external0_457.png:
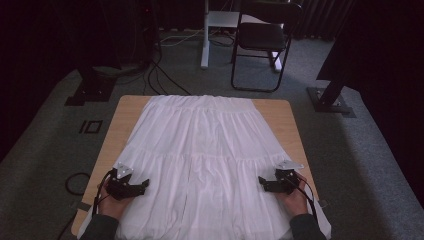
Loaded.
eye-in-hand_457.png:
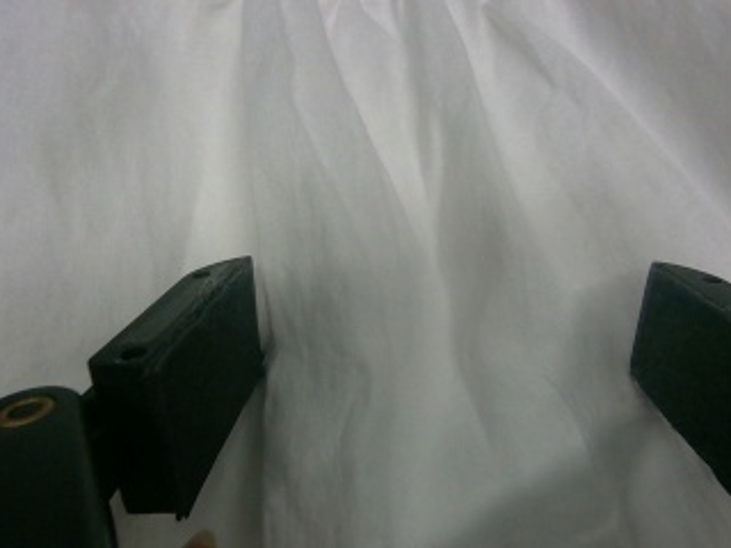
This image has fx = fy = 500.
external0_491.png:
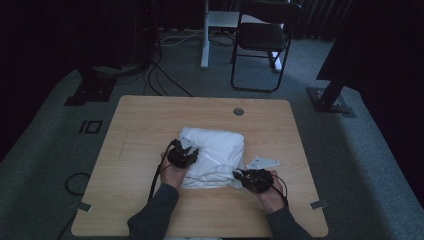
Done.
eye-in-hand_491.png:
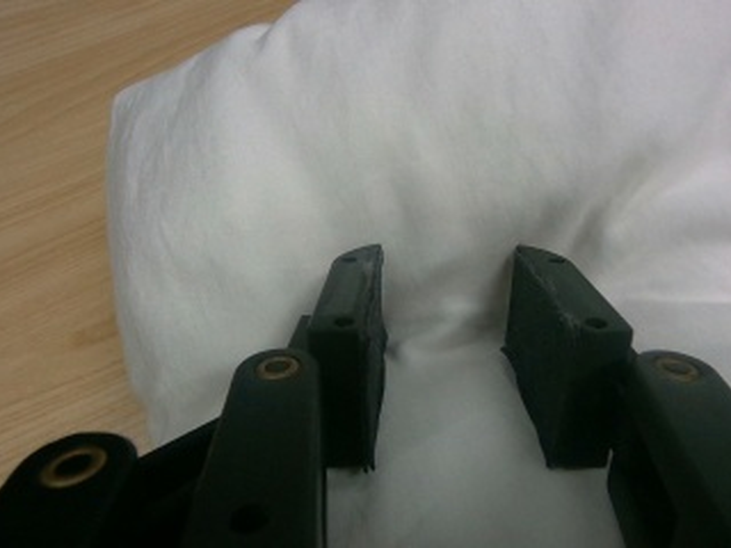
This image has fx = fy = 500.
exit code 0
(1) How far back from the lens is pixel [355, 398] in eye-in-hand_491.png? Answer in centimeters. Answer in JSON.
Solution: {"estimate_cm": 7.7}
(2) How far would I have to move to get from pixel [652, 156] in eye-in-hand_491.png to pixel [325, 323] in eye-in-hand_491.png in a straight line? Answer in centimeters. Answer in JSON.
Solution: {"estimate_cm": 7.2}
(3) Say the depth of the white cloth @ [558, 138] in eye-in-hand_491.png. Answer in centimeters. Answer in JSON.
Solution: {"estimate_cm": 9.4}
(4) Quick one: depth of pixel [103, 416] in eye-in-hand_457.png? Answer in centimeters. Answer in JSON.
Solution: {"estimate_cm": 6.8}
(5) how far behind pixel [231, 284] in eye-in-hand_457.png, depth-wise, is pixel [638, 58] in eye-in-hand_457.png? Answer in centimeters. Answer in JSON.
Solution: {"estimate_cm": 5.7}
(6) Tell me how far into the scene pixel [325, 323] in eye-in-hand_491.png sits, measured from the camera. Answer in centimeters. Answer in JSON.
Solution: {"estimate_cm": 7.5}
